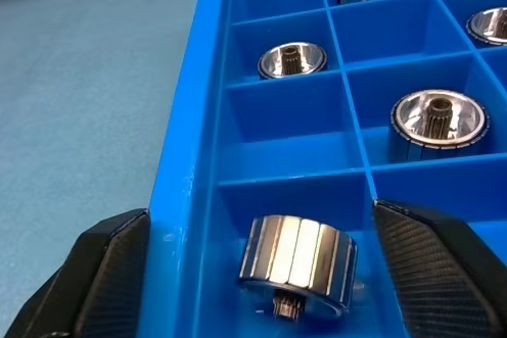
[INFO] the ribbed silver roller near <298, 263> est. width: 32 mm
